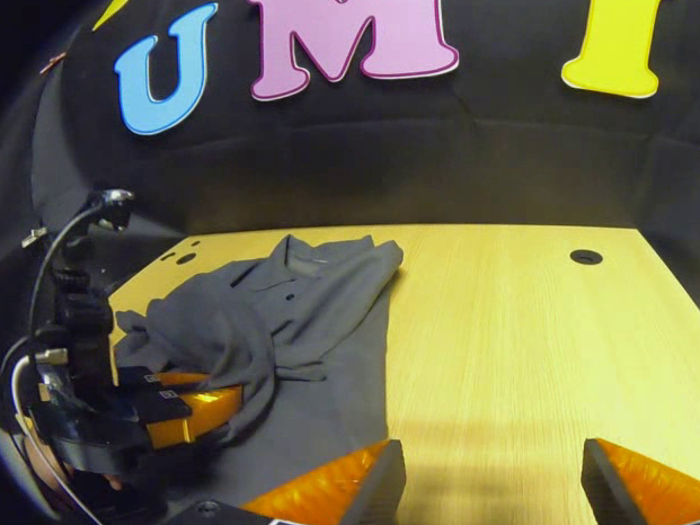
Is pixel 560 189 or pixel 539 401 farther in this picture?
pixel 560 189

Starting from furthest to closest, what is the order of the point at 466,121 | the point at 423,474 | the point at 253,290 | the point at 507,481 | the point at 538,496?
the point at 253,290
the point at 466,121
the point at 423,474
the point at 507,481
the point at 538,496

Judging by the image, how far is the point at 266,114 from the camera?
626 millimetres

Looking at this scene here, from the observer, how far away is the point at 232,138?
2.241 feet

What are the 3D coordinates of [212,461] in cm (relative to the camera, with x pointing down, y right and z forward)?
(20.5, -16.0, 29.4)

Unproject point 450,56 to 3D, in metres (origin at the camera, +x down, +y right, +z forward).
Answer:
(-0.357, 0.114, 0.457)

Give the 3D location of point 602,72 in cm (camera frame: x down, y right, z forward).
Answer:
(-34.8, 33.4, 38.1)

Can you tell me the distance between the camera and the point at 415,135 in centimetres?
57.7

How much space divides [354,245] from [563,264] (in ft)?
1.165

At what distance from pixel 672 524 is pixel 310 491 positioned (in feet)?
0.370

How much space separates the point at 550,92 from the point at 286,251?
0.548 metres

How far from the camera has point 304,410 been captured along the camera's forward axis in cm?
33.4

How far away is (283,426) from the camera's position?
0.320 meters

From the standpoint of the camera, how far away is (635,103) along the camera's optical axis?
39.1cm

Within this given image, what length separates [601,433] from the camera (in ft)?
0.726

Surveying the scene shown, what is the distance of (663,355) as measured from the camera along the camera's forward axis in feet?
0.884

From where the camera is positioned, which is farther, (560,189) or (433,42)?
(560,189)

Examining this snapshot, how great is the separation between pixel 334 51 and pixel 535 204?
481 millimetres

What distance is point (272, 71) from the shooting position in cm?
56.0

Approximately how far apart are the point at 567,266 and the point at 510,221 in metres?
0.187

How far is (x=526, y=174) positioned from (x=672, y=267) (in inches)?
14.95

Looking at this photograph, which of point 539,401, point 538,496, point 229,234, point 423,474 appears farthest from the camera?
point 229,234
